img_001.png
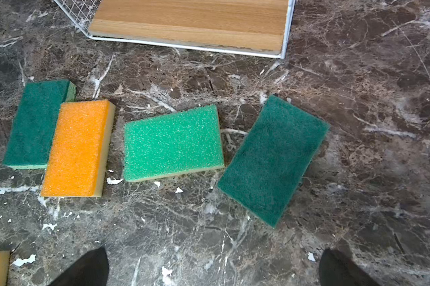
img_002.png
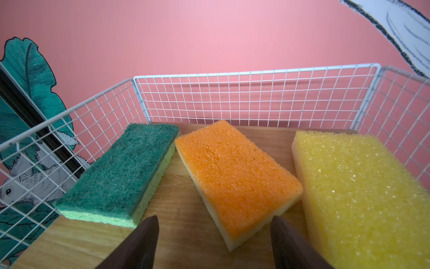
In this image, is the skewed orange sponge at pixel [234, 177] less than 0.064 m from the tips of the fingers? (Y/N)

Y

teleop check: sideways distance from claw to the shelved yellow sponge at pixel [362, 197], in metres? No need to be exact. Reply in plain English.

For the shelved yellow sponge at pixel [362, 197]: 0.10 m to the right.

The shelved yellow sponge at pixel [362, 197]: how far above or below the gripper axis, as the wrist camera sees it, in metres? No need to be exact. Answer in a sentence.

Go 0.01 m up.

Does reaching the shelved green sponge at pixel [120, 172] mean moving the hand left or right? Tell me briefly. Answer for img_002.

Confirmed: left.

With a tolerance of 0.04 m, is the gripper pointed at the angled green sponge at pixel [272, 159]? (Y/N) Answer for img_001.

N

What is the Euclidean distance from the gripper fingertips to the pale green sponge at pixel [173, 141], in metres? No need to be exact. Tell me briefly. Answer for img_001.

Approximately 0.18 m.

